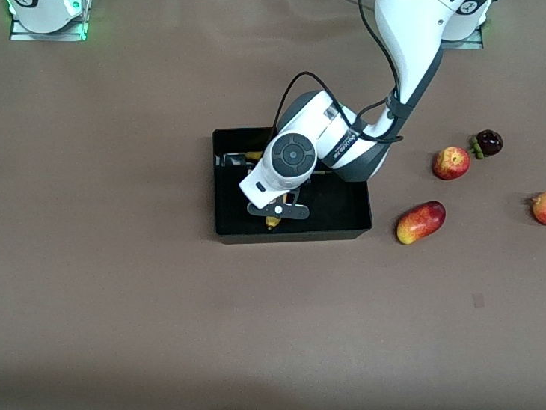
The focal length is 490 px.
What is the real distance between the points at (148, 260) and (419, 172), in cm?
65.5
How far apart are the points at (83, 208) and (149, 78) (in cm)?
36.4
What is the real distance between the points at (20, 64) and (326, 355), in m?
1.017
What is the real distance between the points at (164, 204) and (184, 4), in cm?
55.2
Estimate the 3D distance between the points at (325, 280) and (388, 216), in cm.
20.9
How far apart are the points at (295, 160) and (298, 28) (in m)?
0.633
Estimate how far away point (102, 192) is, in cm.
112.3
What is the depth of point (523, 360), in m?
1.009
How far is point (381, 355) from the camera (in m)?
1.008
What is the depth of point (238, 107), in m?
1.194
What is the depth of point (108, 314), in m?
1.033
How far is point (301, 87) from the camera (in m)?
1.214
